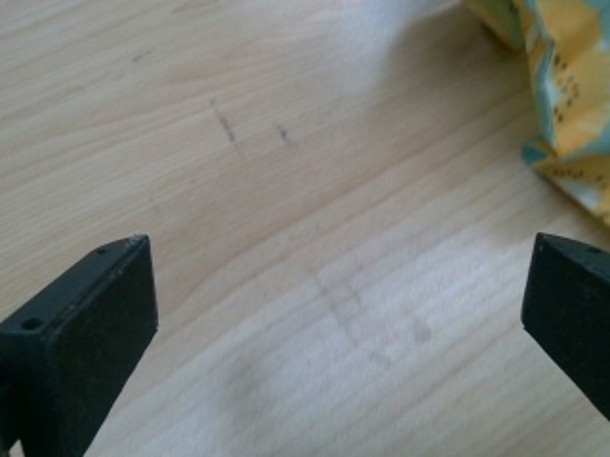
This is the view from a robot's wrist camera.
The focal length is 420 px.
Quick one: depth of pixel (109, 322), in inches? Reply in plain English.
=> From where the picture was taken, pixel (109, 322) is about 2.9 inches away.
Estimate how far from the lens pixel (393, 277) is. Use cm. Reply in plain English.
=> Pixel (393, 277) is at a depth of 14.8 centimeters.
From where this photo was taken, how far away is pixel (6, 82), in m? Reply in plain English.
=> From the lens, pixel (6, 82) is about 0.221 meters away.
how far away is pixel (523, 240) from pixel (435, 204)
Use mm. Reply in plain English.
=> The vector from pixel (435, 204) to pixel (523, 240) has a length of 33 millimeters.
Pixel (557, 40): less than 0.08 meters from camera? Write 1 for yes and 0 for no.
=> 0
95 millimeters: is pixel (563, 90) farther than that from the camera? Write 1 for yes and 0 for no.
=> 1
